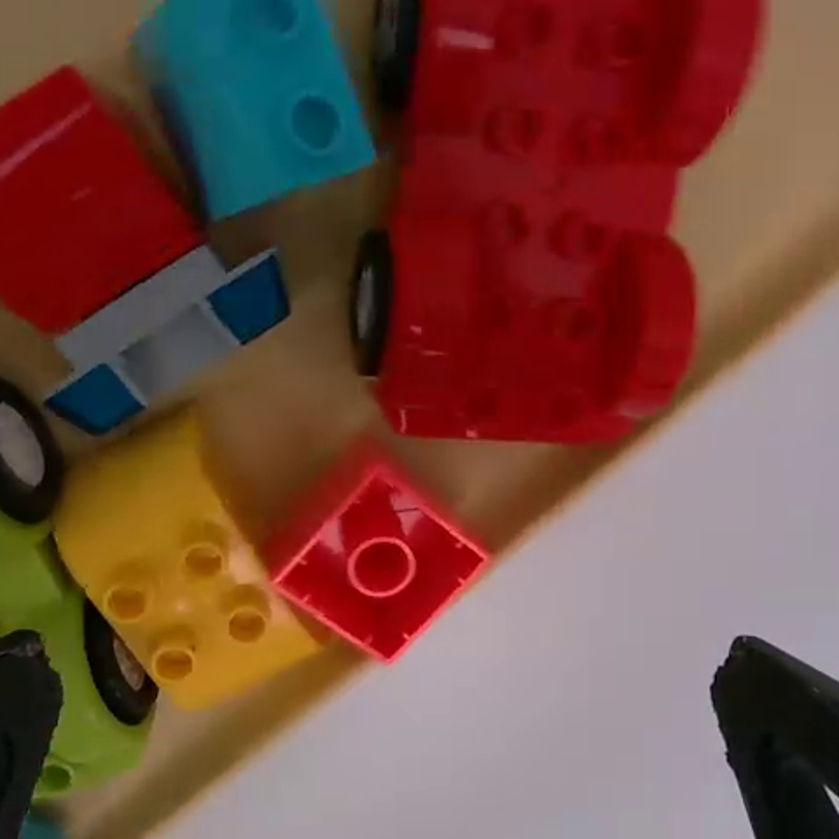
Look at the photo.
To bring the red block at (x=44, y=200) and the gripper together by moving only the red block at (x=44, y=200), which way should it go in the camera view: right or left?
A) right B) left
A)
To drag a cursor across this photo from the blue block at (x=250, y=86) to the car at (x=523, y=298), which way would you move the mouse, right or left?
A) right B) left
A)
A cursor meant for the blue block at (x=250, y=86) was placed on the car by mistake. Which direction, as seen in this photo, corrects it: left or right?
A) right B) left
B)
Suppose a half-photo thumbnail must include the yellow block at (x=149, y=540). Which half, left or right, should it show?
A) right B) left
B)
